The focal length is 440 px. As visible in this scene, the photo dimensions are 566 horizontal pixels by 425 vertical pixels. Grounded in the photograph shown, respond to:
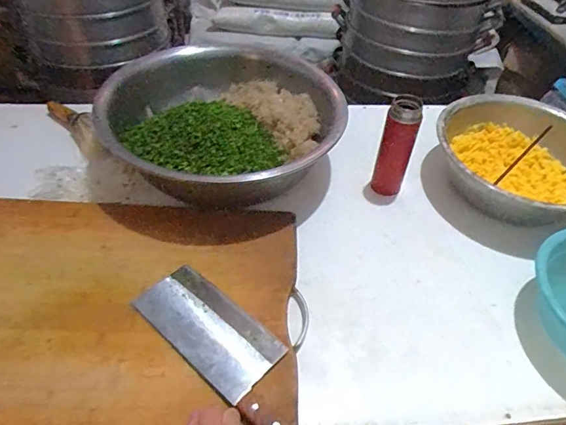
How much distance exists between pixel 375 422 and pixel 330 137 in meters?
0.47

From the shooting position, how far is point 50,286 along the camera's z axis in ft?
2.28

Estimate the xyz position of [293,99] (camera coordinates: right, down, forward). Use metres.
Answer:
(0.023, -0.248, 0.958)

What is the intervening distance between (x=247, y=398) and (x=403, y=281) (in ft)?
1.11

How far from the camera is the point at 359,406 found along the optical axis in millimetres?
599

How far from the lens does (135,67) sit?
96.6 cm

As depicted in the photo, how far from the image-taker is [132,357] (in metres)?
0.62

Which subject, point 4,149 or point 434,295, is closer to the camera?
point 434,295

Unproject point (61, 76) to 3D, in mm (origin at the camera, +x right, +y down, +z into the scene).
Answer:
(-944, -583, 1925)

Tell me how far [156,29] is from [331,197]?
1233 millimetres

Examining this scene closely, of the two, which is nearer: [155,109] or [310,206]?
[310,206]

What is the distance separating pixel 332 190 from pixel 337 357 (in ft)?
1.19

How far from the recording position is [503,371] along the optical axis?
637 millimetres

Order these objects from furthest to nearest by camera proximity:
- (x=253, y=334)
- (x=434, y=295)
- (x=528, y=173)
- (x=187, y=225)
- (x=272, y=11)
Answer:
(x=272, y=11) > (x=528, y=173) > (x=187, y=225) > (x=434, y=295) > (x=253, y=334)

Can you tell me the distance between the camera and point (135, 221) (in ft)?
2.75

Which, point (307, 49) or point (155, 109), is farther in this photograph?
point (307, 49)

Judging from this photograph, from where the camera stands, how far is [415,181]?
0.95m

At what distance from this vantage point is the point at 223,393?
1.916 feet

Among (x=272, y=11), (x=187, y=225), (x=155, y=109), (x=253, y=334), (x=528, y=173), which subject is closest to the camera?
(x=253, y=334)

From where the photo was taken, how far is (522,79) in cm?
223.5

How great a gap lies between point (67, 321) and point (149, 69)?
1.856 ft

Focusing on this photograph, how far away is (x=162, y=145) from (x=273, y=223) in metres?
0.24

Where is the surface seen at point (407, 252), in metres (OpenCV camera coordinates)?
(0.236, 0.076, 0.810)
